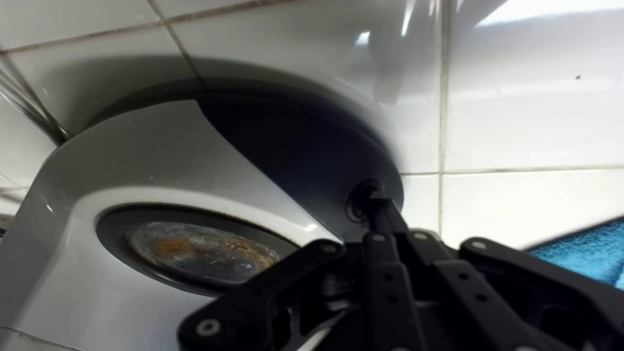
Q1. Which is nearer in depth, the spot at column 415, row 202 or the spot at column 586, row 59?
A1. The spot at column 586, row 59

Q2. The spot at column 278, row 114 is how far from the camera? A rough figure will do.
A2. Roughly 162 millimetres

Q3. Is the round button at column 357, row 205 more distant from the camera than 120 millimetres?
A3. Yep

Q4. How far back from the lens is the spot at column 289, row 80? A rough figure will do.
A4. Roughly 165 millimetres

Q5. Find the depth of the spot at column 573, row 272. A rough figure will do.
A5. Roughly 106 millimetres

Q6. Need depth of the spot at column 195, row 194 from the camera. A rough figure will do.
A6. Roughly 156 millimetres

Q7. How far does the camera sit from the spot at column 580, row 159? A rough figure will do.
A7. Roughly 178 millimetres

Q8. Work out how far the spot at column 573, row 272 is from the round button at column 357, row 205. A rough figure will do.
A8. Roughly 84 millimetres

